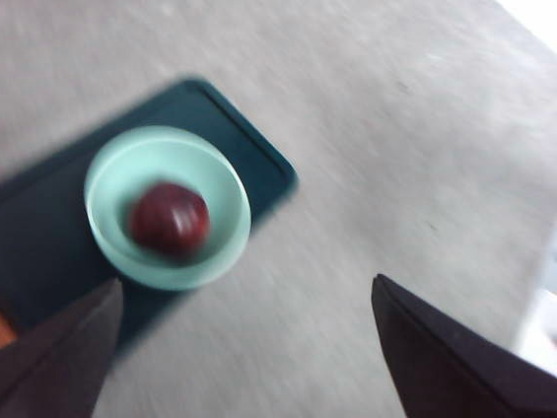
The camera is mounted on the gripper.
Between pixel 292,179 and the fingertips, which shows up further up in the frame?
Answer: In the frame, pixel 292,179 appears further up.
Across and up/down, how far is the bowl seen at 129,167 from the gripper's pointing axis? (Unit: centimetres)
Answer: To center the bowl seen at 129,167 on the tool axis, the gripper moves 9.8 centimetres to the left and 4.5 centimetres down.
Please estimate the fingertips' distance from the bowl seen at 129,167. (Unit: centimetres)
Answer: The fingertips are 26.4 centimetres from the bowl seen at 129,167.
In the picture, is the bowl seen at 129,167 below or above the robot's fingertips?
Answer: In the picture, the bowl seen at 129,167 is above the robot's fingertips.
